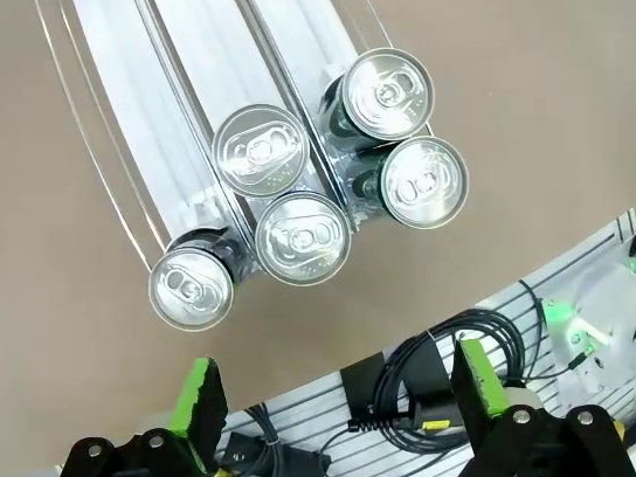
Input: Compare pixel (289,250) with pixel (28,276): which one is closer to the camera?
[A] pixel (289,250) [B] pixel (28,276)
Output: A
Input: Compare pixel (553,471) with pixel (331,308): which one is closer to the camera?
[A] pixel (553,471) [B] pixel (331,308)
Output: A
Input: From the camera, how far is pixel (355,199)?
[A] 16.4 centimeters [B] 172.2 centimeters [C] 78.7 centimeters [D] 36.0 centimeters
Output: D
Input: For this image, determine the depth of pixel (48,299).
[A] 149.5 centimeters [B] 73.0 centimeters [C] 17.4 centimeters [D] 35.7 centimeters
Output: D
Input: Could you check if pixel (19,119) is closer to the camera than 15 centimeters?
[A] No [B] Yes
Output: A
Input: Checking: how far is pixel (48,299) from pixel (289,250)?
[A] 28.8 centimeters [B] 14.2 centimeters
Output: A
